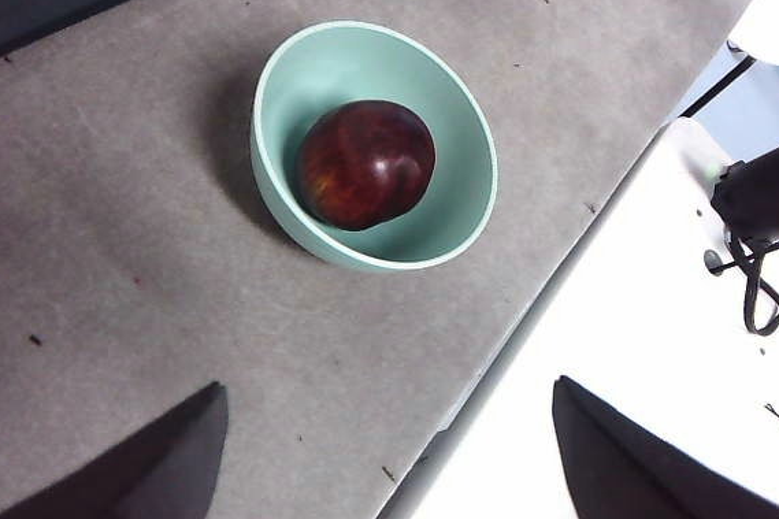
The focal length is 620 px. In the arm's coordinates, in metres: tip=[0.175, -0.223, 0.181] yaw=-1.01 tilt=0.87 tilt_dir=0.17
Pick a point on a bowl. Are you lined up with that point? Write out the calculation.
Bowl: pixel (337, 62)
Going straight down, the gripper lands at: (234, 468)
Offset right in the image ≈ 0.025 m
Offset up in the image ≈ 0.190 m
Image right, in the arm's axes = (cos(yaw), sin(yaw)) = (cos(-1.01), sin(-1.01)) = (0.532, -0.847)
Image up, in the arm's axes = (-sin(yaw), cos(yaw)) = (0.847, 0.532)
Move = offset right · image right + offset up · image up = 0.025 · (0.532, -0.847) + 0.190 · (0.847, 0.532) = (0.174, 0.080) m
New position = tip + move = (0.175, -0.223) + (0.174, 0.080) = (0.349, -0.143) m
Length of the move = √(0.174² + 0.080²) = 0.192 m
Lined up (within 0.02 m)? 0.192 ≥ 0.02, so no
